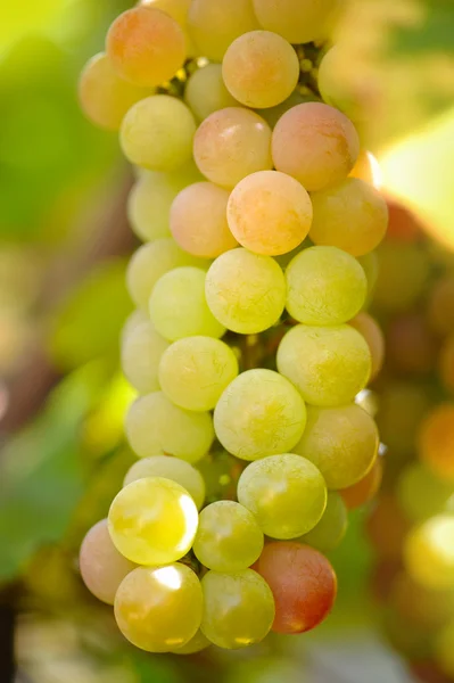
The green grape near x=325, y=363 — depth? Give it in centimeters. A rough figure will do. Estimated at 20 centimeters.
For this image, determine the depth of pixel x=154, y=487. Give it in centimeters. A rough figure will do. It's about 19 centimeters away.
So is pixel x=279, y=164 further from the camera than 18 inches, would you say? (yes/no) No
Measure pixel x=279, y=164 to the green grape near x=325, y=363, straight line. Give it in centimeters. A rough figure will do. I'd say 4 centimeters.
